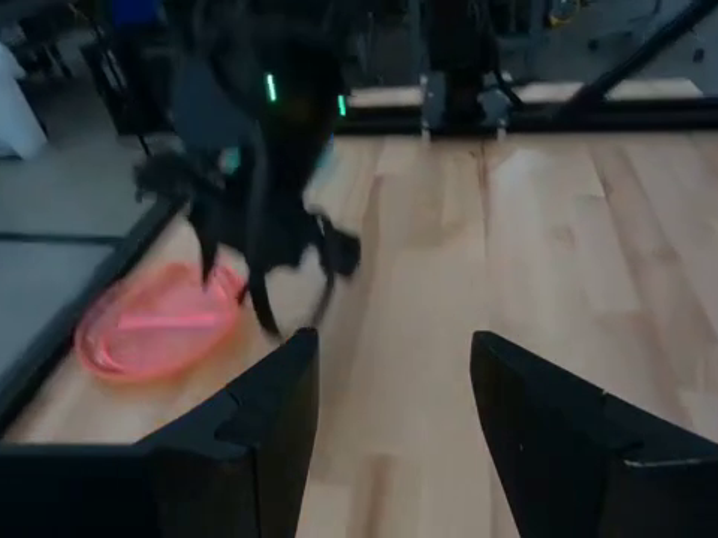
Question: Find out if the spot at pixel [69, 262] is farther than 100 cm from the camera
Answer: Yes

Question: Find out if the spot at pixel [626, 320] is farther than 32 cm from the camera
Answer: Yes

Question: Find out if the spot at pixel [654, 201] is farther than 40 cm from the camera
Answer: Yes

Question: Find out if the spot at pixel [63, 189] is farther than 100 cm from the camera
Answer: Yes

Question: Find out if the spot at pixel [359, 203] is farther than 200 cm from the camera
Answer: No

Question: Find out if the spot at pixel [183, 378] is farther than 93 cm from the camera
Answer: No

